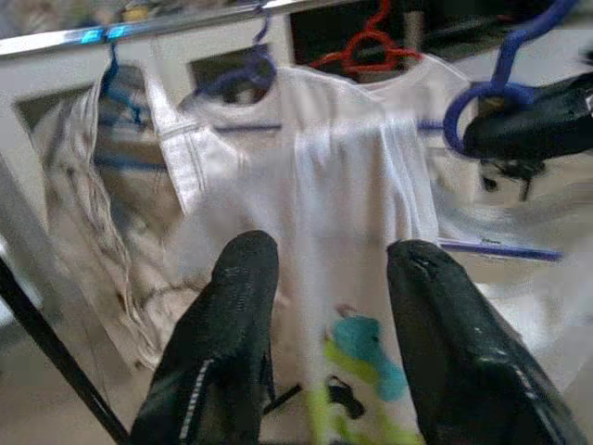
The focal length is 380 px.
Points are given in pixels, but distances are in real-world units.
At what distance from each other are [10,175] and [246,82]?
1.911 ft

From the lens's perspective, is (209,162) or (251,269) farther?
(209,162)

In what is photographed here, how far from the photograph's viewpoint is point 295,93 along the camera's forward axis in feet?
1.63

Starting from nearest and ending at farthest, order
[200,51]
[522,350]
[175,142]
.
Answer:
1. [522,350]
2. [175,142]
3. [200,51]

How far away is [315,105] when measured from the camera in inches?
19.78

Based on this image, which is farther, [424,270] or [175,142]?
[175,142]

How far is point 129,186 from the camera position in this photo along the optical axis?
444 mm

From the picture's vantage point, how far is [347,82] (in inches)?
19.06

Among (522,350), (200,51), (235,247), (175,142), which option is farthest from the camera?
(200,51)

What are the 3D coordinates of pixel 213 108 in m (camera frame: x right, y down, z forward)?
(-0.120, -0.159, 0.526)

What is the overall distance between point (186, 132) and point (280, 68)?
169 mm

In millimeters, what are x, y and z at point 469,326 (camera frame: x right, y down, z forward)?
(28, 17, 62)

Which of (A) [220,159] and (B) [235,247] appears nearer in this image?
(B) [235,247]

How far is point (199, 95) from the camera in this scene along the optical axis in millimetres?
521

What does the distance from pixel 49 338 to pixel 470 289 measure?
58.8cm

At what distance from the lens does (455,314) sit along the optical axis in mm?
64

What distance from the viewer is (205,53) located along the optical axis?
0.85 meters

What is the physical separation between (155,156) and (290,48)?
0.66 m

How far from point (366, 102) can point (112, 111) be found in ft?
1.01

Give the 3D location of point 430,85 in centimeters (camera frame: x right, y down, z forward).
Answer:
(19.9, -20.6, 56.7)

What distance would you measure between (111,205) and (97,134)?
0.08 metres

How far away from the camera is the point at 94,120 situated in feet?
1.34

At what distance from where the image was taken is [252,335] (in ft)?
0.21
